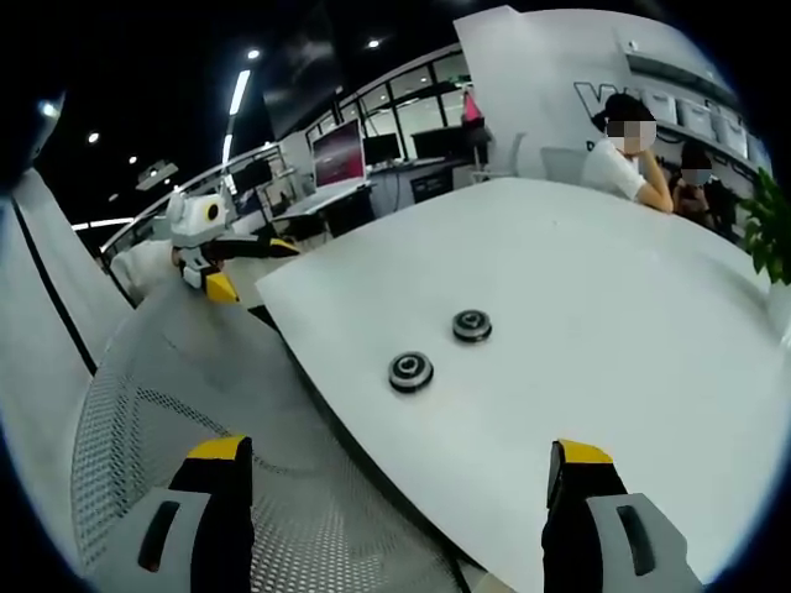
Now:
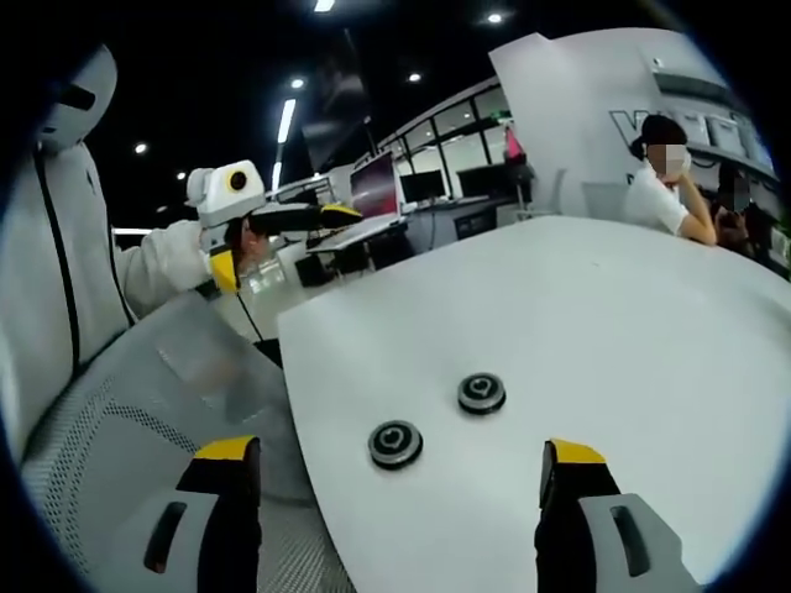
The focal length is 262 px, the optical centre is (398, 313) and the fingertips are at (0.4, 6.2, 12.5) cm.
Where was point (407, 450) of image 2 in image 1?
[422, 375]
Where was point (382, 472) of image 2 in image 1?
[400, 395]
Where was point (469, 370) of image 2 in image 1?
[459, 307]
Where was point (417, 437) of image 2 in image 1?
[428, 364]
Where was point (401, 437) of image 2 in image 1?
[416, 365]
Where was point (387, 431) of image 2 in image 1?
[404, 360]
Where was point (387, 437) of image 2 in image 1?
[404, 365]
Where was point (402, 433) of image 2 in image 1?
[416, 361]
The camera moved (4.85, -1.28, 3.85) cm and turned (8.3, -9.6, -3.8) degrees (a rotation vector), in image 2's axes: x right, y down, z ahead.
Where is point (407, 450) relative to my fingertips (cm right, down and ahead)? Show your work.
Same point in image 1: (422, 375)
Lens distortion: small
With the camera's turn undone = (422, 375) rotated by (-8.3, 9.6, 3.8) degrees = (464, 423)
Parallax in x = 464 - 407 = 57 px
Pixels from centre = 464 - 398 = 66 px
Depth = (focal length · move right - pixels from centre · move ahead) / parallax = (262 · 4.85 - 66 · 3.85) / 57 = (1270.7 - 254.1) / 57 = 1016.6 / 57 = 17.8 cm
Right of the camera ≈ 0.7 cm
Down from the camera ≈ 10.2 cm
Offset = (right, down, depth) - fingertips = (0.7, 10.2, 17.8) - (0.4, 6.2, 12.5) = (0.3, 4.0, 5.3) cm
Between the fingers? no
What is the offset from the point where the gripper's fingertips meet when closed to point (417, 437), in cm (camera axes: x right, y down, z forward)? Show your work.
Same point in image 1: (428, 364)
Lens distortion: small
With the camera's turn undone = (428, 364) rotated by (-8.3, 9.6, 3.8) degrees = (471, 411)
Parallax in x = 471 - 417 = 54 px
Pixels from centre = 471 - 398 = 73 px
Depth = (focal length · move right - pixels from centre · move ahead) / parallax = (262 · 4.85 - 73 · 3.85) / 54 = (1270.7 - 281.05) / 54 = 989.65 / 54 = 18.3 cm
Right of the camera ≈ 1.4 cm
Down from the camera ≈ 9.4 cm
Offset = (right, down, depth) - fingertips = (1.4, 9.4, 18.3) - (0.4, 6.2, 12.5) = (1.0, 3.2, 5.8) cm
Between the fingers? no
